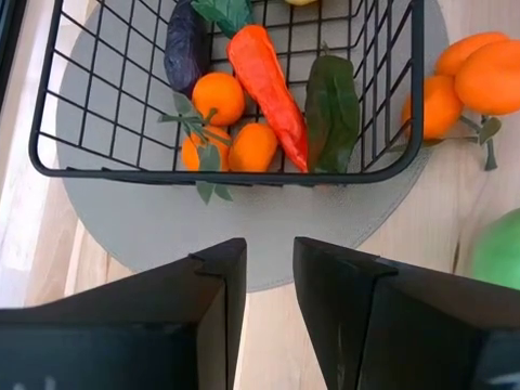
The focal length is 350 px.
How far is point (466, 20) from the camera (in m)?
0.281
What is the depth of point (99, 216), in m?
0.329
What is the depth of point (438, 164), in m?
0.264
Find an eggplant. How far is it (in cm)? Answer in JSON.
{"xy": [185, 59], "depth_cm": 28.6}
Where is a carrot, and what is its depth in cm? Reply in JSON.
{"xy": [252, 60], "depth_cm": 25.9}
